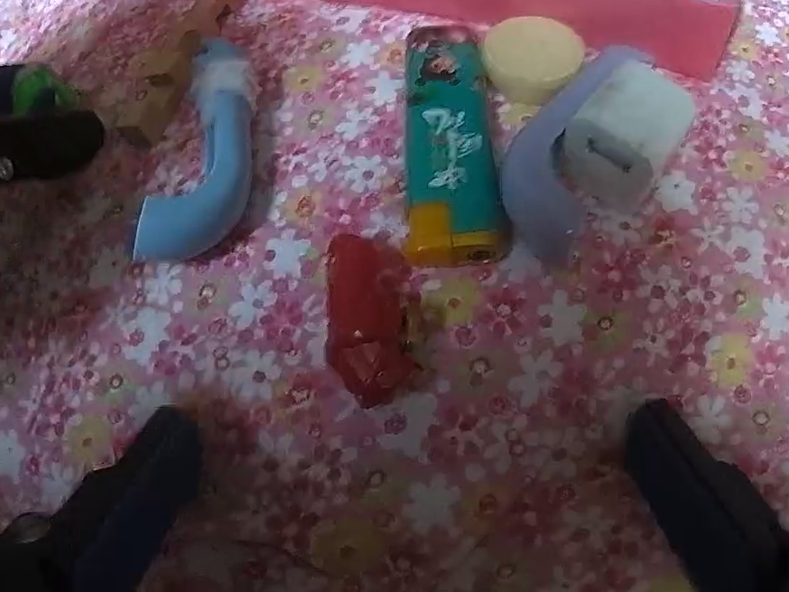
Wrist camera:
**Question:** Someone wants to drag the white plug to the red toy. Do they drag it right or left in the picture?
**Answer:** left

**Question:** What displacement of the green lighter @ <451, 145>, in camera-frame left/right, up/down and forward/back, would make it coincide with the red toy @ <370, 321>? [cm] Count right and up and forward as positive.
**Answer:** [-1.8, -4.1, -2.5]

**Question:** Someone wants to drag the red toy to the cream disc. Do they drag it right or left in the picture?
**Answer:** right

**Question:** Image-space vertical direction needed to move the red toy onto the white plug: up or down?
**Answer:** up

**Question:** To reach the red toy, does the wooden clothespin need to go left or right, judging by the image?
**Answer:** right

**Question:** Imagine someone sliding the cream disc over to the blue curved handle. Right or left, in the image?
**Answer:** left

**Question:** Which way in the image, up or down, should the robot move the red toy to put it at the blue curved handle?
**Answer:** up

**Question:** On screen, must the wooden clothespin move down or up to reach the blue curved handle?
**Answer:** down

